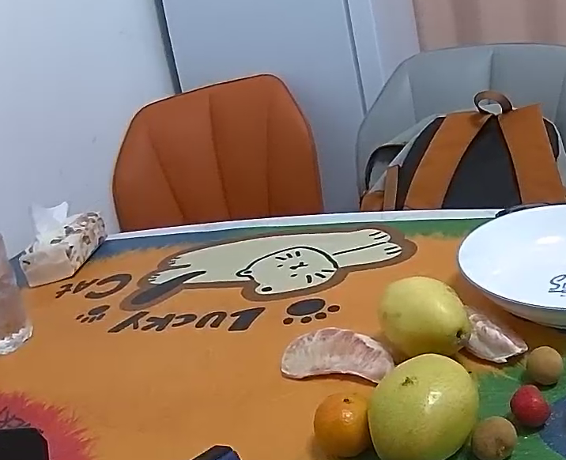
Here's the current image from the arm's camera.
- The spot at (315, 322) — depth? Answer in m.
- Close to 0.529 meters.
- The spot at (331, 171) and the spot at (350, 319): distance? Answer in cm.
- About 91.5 centimeters apart.
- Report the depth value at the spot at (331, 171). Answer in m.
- Roughly 1.403 meters from the viewpoint.
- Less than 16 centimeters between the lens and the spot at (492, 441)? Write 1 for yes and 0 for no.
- 0
